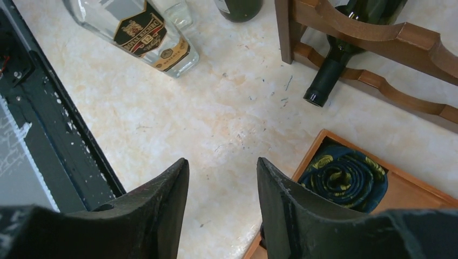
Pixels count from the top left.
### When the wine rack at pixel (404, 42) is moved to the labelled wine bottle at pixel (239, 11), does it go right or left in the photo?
left

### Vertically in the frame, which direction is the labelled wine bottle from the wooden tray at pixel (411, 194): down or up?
up

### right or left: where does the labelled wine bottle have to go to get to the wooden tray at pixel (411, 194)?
right

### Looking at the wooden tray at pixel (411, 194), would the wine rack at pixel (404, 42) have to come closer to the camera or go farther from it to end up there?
farther

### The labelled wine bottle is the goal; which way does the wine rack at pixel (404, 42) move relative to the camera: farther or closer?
farther

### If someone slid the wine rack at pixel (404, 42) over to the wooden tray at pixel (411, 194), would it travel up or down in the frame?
down

